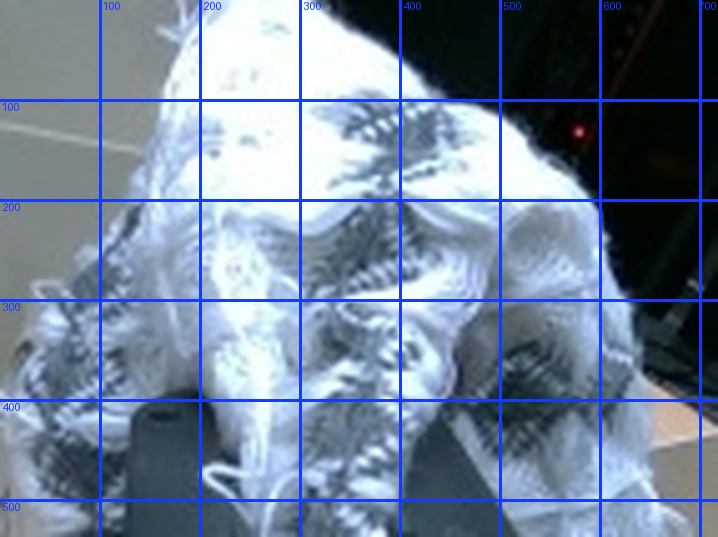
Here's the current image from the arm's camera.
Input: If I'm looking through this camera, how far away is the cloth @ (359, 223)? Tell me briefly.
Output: Measured from the camera, the cloth @ (359, 223) is 8.8 centimeters away.
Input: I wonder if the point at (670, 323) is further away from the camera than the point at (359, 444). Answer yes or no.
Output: yes
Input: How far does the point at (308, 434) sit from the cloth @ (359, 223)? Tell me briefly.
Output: The cloth @ (359, 223) and the point at (308, 434) are 1.7 centimeters apart.
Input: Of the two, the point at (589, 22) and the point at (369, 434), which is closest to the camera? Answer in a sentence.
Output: For the point at (589, 22) versus the point at (369, 434), closer to the camera is the point at (369, 434).
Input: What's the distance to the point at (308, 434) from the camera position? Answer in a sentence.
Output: From the viewpoint of this photo, the point at (308, 434) is 8.4 centimeters away.
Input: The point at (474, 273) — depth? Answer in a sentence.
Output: The range from the camera to the point at (474, 273) is 8.8 centimeters.
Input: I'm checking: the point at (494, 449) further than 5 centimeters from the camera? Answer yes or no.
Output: yes
